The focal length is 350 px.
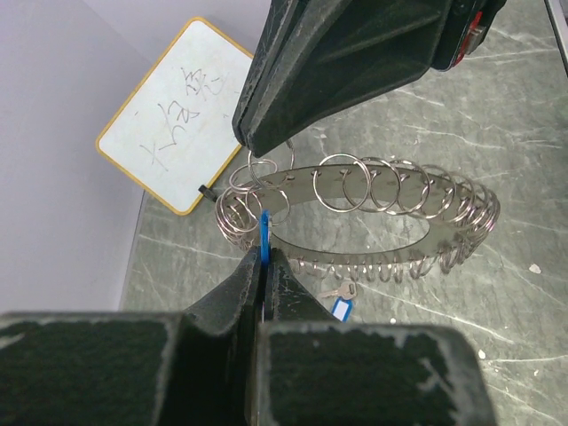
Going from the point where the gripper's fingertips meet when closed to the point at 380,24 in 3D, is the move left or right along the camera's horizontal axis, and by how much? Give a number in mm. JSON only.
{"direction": "right", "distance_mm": 31}

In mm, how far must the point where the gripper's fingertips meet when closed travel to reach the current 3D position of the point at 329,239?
344

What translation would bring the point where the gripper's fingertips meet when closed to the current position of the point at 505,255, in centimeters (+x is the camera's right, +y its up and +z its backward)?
(24.4, -2.5, -23.1)

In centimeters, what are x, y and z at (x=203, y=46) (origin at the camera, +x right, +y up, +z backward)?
(-13.9, 29.6, -60.5)

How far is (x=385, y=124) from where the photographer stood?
1.680 ft

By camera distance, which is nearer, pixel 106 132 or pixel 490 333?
pixel 490 333

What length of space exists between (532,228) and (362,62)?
354 millimetres

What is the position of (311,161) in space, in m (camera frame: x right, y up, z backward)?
(0.044, 0.086, -0.552)

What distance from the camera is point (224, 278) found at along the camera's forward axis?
0.549m

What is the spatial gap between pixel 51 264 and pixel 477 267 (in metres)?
0.624

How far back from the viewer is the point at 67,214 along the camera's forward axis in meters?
0.595

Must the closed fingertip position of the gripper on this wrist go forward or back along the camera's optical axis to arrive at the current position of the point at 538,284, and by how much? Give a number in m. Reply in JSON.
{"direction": "forward", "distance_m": 0.208}

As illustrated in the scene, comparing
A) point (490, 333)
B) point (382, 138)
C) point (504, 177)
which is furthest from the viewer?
point (382, 138)

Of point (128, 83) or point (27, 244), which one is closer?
point (27, 244)

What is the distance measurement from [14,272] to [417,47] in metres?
0.613

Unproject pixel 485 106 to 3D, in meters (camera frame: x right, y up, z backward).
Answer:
(0.265, 0.142, -0.450)

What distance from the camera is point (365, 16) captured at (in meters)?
0.114

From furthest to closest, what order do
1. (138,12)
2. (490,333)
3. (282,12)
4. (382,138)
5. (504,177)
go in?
1. (138,12)
2. (382,138)
3. (504,177)
4. (490,333)
5. (282,12)

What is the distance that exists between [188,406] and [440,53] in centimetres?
14.8

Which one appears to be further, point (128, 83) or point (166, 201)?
point (128, 83)

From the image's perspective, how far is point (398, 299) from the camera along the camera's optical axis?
1.368ft

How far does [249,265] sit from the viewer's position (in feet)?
0.386

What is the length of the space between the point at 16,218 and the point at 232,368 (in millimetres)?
617

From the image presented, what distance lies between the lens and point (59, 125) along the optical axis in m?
0.593

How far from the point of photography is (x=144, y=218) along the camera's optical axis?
2.276 ft

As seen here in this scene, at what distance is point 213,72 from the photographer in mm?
605

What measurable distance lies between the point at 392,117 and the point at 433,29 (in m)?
0.409
